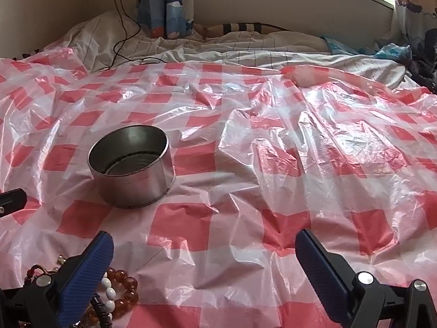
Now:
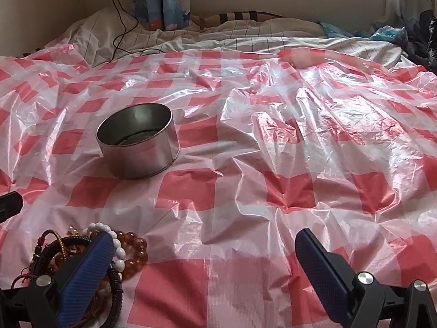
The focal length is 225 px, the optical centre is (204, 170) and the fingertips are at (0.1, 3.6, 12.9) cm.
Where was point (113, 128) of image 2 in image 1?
[107, 148]
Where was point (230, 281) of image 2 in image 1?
out of view
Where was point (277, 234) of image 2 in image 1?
[271, 281]
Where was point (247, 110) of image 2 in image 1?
[247, 135]
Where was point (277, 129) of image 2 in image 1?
[277, 160]
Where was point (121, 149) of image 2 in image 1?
[113, 178]
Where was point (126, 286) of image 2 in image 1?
[116, 325]
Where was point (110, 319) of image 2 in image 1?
out of view
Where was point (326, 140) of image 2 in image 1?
[328, 173]
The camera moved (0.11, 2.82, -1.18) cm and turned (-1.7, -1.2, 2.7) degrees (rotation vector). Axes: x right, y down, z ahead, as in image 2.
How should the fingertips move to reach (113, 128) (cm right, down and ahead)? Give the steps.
In image 1: (107, 148)
Lens distortion: too large to triangulate
Depth ≈ 28.0 cm
Right of the camera ≈ -12.2 cm
Down from the camera ≈ -5.7 cm
From the fingertips = (right, down, depth) − fingertips = (-12.2, -5.7, 28.0) − (0.1, 3.6, 12.9) = (-12.3, -9.3, 15.1) cm
Between the fingers? no
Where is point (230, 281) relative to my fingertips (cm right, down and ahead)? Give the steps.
In image 1: out of view, so can't triangulate
Depth ≈ 13.6 cm
Right of the camera ≈ 1.7 cm
Down from the camera ≈ 7.4 cm
From the fingertips = (right, down, depth) − fingertips = (1.7, 7.4, 13.6) − (0.1, 3.6, 12.9) = (1.6, 3.8, 0.7) cm
Between the fingers? no
